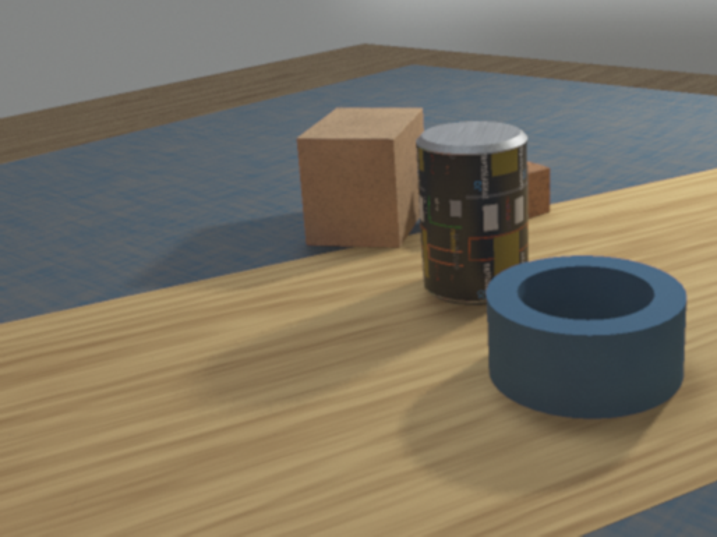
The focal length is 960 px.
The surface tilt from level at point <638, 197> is 0 deg.
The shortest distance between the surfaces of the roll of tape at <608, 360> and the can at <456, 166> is 0.047 metres.
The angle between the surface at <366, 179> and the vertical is 0 deg.
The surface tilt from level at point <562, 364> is 90 deg.
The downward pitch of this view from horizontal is 22 deg.
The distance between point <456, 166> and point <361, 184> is 0.148 metres.
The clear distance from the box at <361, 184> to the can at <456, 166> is 0.061 metres.
